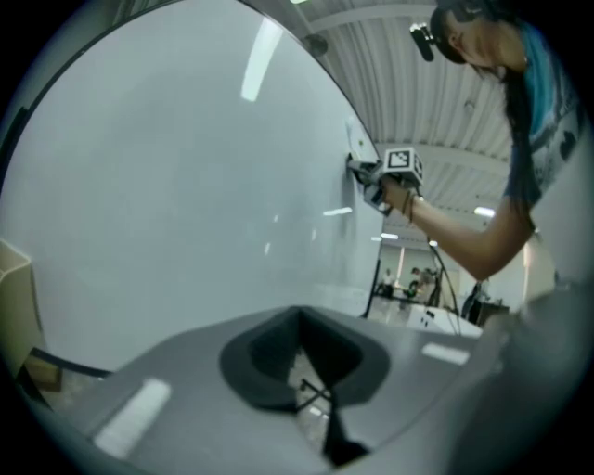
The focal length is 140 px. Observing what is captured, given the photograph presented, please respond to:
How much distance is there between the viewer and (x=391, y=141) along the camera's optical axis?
5.220ft

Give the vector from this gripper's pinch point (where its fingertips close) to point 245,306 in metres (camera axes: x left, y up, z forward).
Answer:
(0.095, -0.060, 0.095)

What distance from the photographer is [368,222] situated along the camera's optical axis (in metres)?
0.564

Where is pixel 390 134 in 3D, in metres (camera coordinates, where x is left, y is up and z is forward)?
(-1.269, 1.436, 1.480)

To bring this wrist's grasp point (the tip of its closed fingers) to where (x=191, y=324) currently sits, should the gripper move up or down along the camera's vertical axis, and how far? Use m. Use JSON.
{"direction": "down", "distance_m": 0.068}

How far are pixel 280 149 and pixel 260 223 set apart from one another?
0.143 meters

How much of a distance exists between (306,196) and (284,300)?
21.8cm

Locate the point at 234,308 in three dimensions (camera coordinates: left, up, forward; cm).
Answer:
(10.0, -11.1, 19.2)

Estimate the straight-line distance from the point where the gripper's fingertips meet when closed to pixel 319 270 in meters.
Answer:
0.233

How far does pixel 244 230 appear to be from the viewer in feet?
0.656

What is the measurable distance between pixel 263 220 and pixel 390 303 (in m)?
5.337

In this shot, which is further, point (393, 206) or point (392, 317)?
point (392, 317)

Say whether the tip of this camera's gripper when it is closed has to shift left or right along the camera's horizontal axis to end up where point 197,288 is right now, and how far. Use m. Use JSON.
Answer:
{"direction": "left", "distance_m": 0.143}

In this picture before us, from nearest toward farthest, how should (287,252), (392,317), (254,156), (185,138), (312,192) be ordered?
(185,138) < (254,156) < (287,252) < (312,192) < (392,317)

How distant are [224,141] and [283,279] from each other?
9.89 inches

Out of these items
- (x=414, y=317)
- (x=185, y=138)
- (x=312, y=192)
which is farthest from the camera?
(x=414, y=317)

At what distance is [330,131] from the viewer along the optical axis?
340 millimetres

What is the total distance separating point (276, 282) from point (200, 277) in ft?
0.422

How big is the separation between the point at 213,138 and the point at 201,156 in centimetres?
3.2

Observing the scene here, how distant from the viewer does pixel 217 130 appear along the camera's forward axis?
0.508ft

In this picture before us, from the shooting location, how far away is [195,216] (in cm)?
15.2

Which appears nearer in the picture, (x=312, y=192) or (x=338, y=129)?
(x=312, y=192)

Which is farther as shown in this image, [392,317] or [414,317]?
[392,317]

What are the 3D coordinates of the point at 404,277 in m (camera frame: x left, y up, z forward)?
(-3.664, -1.430, 4.110)

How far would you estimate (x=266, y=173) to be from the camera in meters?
0.218

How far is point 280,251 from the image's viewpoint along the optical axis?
0.821 feet

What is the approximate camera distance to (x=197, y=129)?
136 mm
